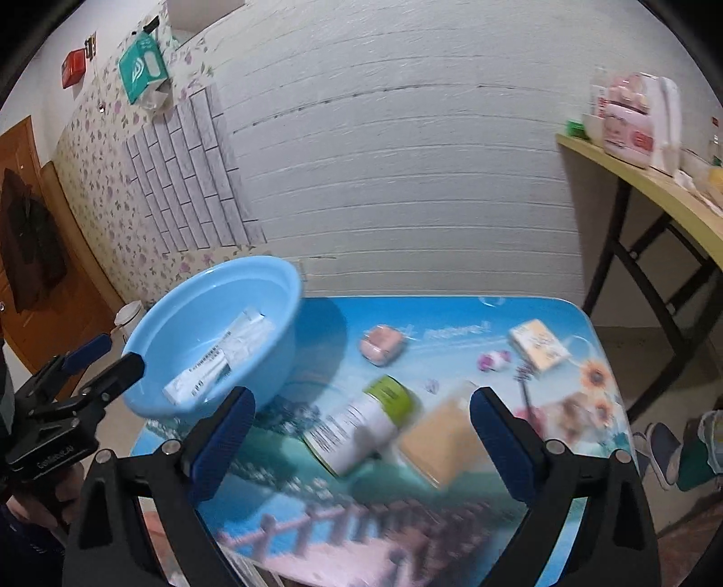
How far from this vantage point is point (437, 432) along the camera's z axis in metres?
0.22

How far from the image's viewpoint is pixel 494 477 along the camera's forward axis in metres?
0.18

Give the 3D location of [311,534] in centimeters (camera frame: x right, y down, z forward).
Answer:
(-4.3, 18.8, 17.2)

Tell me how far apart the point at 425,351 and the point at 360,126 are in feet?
1.91

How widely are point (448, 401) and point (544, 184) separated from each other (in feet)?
2.12

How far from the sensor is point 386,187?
688 millimetres

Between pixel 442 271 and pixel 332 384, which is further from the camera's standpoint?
pixel 442 271

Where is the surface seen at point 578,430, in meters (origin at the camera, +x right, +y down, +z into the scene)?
(0.200, 0.112, 0.180)

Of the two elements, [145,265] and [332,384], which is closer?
[332,384]

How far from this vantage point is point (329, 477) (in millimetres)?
214

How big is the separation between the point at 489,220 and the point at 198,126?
941mm

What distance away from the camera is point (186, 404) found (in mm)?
180

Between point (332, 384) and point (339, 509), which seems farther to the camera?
point (332, 384)

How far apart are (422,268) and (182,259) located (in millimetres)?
1053

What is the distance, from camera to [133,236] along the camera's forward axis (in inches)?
41.16

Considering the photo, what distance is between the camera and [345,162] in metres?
0.66

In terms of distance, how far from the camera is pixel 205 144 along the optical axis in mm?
671
